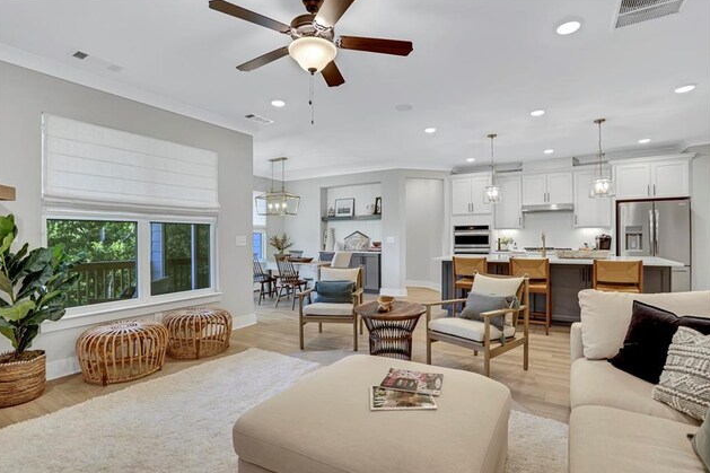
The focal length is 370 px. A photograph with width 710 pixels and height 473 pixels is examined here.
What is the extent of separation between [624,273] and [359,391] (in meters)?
4.02

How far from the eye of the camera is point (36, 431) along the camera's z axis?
2.30 metres

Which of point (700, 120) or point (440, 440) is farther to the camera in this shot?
point (700, 120)

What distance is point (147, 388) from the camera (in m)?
2.94

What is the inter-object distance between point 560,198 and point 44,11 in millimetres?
7695

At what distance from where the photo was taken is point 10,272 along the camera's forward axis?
2.82m

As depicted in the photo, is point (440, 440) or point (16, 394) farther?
point (16, 394)

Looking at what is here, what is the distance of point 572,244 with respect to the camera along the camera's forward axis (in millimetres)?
7263

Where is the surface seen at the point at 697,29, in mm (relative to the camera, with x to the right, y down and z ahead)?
(2562, -1548, 2741)

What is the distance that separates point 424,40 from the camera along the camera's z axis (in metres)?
2.87

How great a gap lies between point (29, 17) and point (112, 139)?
1241mm

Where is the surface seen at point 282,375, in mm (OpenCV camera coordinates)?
(-642, 1232, 3247)

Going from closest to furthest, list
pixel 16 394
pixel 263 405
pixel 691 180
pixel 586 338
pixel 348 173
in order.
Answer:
pixel 263 405 < pixel 586 338 < pixel 16 394 < pixel 691 180 < pixel 348 173

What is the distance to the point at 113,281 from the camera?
12.5 ft

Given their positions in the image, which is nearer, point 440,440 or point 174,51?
point 440,440

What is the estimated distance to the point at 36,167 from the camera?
319 centimetres

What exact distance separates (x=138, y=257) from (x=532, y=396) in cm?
404

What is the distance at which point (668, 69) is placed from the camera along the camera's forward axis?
11.2ft

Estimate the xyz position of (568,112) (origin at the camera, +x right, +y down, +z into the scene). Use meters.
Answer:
(2.67, -1.55, 4.58)

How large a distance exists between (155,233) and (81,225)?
0.72 meters

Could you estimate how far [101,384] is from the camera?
10.0 feet

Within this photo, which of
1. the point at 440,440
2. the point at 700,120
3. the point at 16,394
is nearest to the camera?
the point at 440,440

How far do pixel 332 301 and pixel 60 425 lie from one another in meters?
2.51
